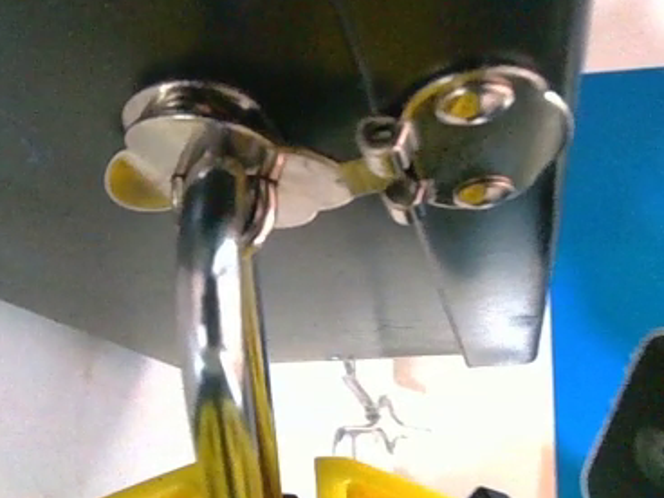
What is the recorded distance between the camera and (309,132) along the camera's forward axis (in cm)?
7.2

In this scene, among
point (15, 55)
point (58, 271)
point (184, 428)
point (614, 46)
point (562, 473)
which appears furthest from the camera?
point (614, 46)

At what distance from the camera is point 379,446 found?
507 millimetres

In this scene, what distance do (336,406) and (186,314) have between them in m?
0.34

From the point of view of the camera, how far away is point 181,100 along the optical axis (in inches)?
2.55

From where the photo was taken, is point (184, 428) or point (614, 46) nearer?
point (184, 428)

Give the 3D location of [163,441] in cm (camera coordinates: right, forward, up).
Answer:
(-4.7, 19.4, -5.3)

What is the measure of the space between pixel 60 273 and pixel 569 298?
590 mm

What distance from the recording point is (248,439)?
0.217ft

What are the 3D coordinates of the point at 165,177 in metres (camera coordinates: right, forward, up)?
(-0.018, 0.074, 0.008)

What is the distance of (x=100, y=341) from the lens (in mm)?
164

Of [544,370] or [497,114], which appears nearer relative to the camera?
[497,114]

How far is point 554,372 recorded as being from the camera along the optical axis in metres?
0.64

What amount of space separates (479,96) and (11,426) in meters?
0.11

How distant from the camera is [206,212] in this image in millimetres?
67

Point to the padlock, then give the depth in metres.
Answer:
(224, 341), 0.064 metres

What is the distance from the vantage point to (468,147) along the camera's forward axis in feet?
0.24

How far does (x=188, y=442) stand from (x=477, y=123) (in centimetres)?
16.8
